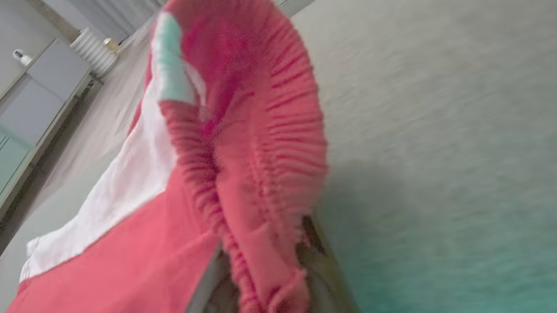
the point at column 495, row 248 depth from viewpoint - 9 cm
distant one of the point at column 43, row 181, the point at column 28, row 36 - The point at column 28, row 36
the point at column 514, row 2 depth value - 14 cm
est. distance the point at column 514, row 2 to the point at column 438, row 213 - 9 cm
extra camera distance the point at column 26, row 105 compared to the point at column 438, row 213 - 218 cm
the point at column 103, row 44 z distance from camera - 318 cm
range the point at column 26, row 105 to the point at column 28, row 36 - 101 cm
measured distance the point at column 103, row 44 to the point at column 495, row 248 - 365 cm
